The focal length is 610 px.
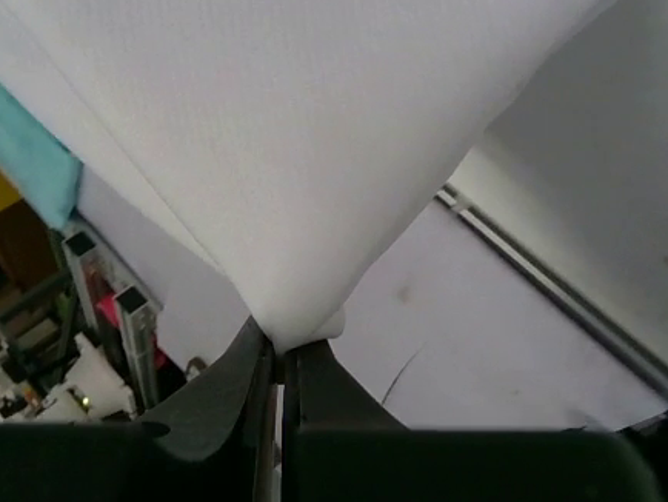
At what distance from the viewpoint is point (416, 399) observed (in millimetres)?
415

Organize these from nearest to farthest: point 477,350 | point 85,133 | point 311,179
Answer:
point 311,179 → point 85,133 → point 477,350

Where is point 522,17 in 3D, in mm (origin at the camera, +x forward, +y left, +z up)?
(132, -41, 51)

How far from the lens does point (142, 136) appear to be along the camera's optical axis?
129 millimetres

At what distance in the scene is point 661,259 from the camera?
0.742ft

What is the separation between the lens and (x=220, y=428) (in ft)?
0.23

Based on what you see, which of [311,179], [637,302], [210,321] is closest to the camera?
[311,179]

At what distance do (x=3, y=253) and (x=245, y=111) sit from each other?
440.0 cm

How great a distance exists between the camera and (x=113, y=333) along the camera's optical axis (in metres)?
0.93

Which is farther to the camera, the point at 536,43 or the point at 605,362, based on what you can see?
the point at 605,362

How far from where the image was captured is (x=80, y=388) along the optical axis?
0.99m

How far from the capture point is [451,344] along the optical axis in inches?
13.63

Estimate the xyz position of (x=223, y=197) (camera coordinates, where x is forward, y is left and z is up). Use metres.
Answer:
(0.124, 0.023, 0.011)

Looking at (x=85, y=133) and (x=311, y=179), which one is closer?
(x=311, y=179)

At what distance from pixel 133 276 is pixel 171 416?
73.4 centimetres

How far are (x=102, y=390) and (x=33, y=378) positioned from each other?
166.7 cm

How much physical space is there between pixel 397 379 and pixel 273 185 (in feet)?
1.05

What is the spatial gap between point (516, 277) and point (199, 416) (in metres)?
0.23

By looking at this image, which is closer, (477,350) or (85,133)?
(85,133)

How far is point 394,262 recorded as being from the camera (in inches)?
13.31

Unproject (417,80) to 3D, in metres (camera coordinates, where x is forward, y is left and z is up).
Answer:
(0.127, -0.018, 0.036)

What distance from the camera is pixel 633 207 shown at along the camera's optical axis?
0.22m

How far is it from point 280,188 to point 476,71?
0.05 metres
